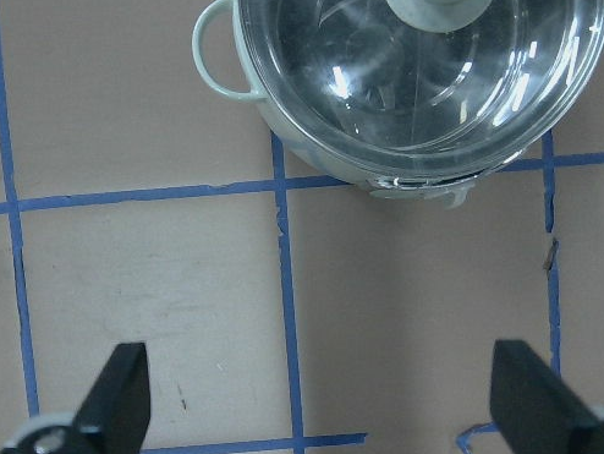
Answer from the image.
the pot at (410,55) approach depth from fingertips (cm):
32.6
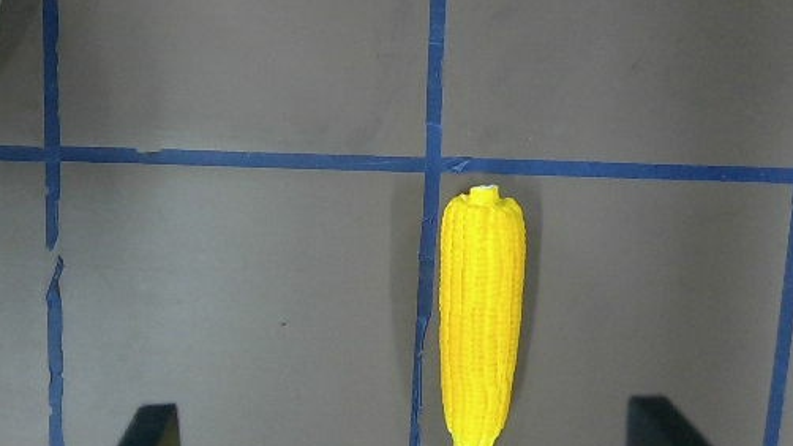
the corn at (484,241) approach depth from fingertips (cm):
26.5
